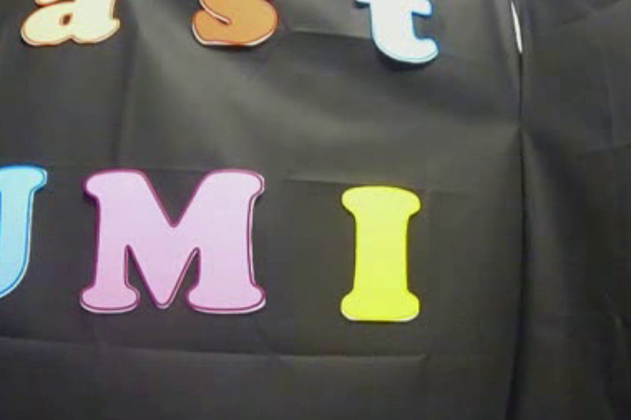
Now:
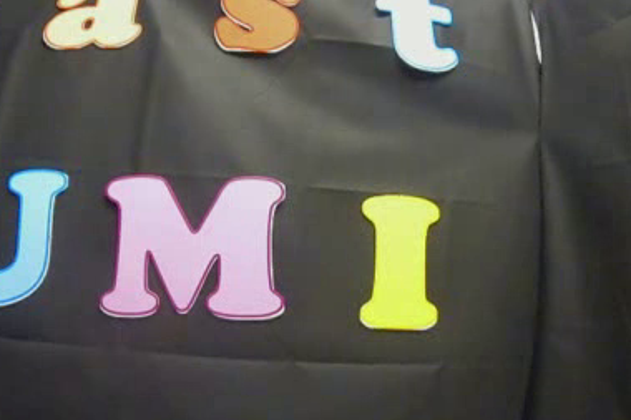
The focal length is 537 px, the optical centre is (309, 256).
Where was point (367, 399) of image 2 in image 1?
[351, 392]
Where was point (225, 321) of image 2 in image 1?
[206, 315]
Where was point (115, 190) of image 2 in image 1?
[94, 185]
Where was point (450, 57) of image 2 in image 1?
[430, 48]
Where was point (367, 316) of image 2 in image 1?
[349, 308]
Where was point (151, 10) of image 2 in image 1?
[130, 5]
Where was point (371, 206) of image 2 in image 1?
[351, 198]
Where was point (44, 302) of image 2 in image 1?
[24, 299]
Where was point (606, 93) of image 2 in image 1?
[587, 83]
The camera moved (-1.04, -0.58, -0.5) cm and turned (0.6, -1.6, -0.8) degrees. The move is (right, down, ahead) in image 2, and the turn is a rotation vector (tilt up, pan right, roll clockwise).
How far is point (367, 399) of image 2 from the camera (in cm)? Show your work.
Same point in image 1: (351, 392)
Lens distortion: too large to triangulate
Depth by eye: about 110.0 cm
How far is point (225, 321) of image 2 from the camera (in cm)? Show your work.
Same point in image 1: (206, 315)
Lens distortion: too large to triangulate
Depth by eye: about 107.0 cm
